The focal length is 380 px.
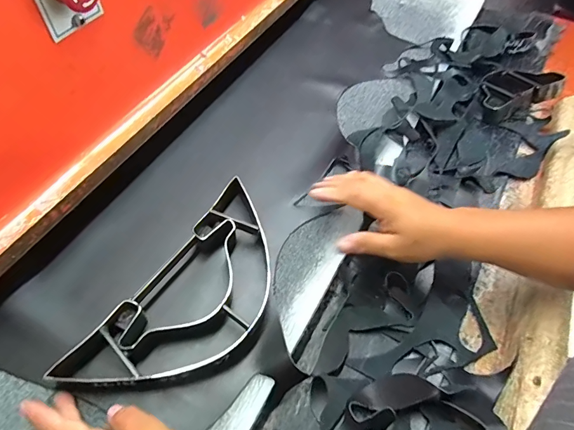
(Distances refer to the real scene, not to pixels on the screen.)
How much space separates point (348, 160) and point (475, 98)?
29.8cm

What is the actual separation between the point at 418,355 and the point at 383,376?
45 millimetres

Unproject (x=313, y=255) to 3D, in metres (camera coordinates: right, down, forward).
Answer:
(0.030, 0.047, 0.449)

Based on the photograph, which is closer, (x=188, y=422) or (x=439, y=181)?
(x=188, y=422)

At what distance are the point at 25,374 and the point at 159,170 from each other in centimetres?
28.2

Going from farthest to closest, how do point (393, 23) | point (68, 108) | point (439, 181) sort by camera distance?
1. point (393, 23)
2. point (439, 181)
3. point (68, 108)

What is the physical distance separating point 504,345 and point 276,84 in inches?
18.47

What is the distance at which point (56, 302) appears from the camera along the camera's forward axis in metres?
0.40

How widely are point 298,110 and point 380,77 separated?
162 millimetres

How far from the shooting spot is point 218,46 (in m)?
0.54

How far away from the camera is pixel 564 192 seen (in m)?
0.52

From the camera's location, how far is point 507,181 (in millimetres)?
552

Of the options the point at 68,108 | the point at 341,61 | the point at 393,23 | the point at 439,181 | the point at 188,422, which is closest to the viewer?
the point at 188,422

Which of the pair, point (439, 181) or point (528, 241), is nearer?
point (528, 241)

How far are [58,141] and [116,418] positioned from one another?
27.4 cm

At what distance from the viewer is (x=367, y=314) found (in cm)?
44.4

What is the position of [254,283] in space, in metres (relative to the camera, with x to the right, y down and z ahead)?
(-0.036, 0.075, 0.418)

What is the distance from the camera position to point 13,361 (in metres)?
0.36

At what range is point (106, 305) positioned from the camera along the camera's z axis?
417 mm

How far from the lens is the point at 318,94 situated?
23.94 inches

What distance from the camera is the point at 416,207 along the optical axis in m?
0.38

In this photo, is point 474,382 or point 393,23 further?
point 393,23

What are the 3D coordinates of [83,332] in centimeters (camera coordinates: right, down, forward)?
(-21.3, 12.2, 39.4)
